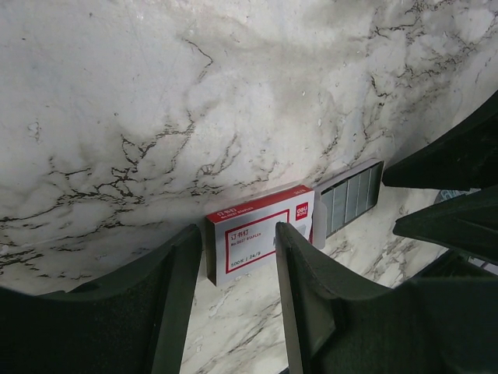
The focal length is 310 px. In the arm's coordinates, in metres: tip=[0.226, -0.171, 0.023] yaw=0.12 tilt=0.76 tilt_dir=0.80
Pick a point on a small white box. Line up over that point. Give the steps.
Small white box: at (241, 230)
Going straight down, the gripper lands at: (233, 226)
Offset right in the picture ≈ 0.005 m
Offset up in the picture ≈ -0.004 m
Picture right, in the arm's axes = (cos(yaw), sin(yaw)) = (cos(0.12), sin(0.12)) = (0.993, 0.120)
Picture up, in the arm's axes = (-sin(yaw), cos(yaw)) = (-0.120, 0.993)
Move = offset right × picture right + offset up × picture up = 0.005 × (0.993, 0.120) + (-0.004) × (-0.120, 0.993) = (0.005, -0.003) m
Goal = tip + move = (0.226, -0.171) + (0.005, -0.003) = (0.231, -0.174) m
Length of the move = √(0.005² + (-0.003)²) = 0.006 m
Already lined up (within 0.02 m)? 0.006 < 0.02, so yes
